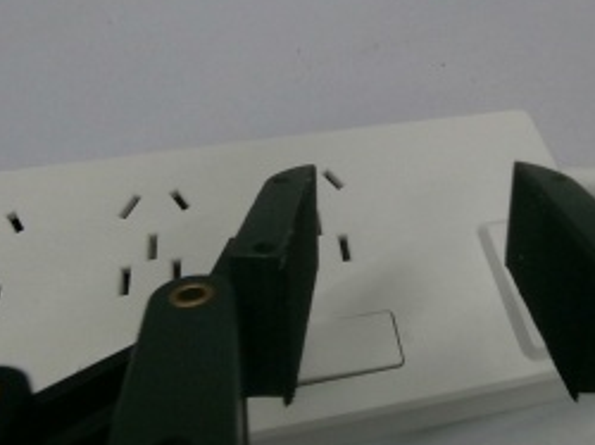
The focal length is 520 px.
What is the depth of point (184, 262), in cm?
13.5
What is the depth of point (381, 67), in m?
0.22
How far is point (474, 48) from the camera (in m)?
0.23
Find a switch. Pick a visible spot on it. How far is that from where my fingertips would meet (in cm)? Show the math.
Where the fingertips would meet: at (406, 210), depth ≈ 11.4 cm
Switch: at (351, 346), depth ≈ 12.3 cm
Forward = object depth - fingertip depth = 12.3 - 11.4 = 0.9 cm
Right of the fingertips ≈ -1.2 cm
Down from the fingertips ≈ 3.3 cm
Total distance = √(forward² + right² + down²) = √(0.9² + (-1.2)² + 3.3²) = 3.6 cm
